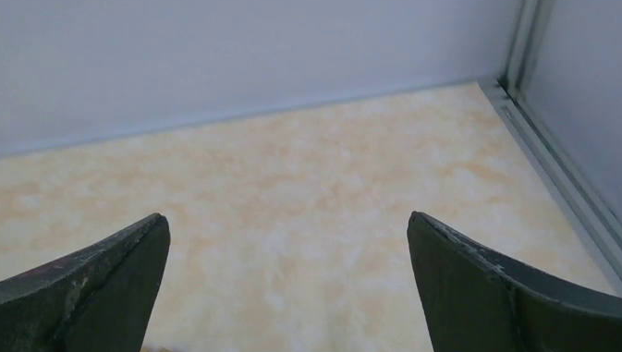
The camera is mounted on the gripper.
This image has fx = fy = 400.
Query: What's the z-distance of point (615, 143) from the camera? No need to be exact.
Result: 417mm
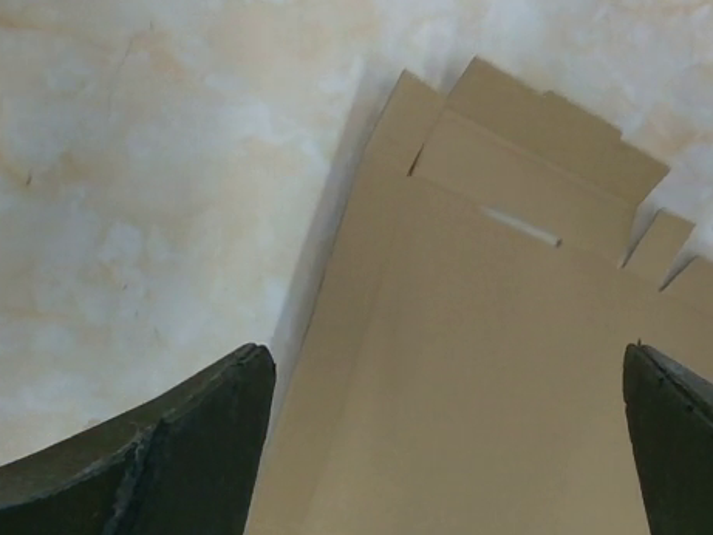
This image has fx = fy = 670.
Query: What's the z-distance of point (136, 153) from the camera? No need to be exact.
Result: 280mm
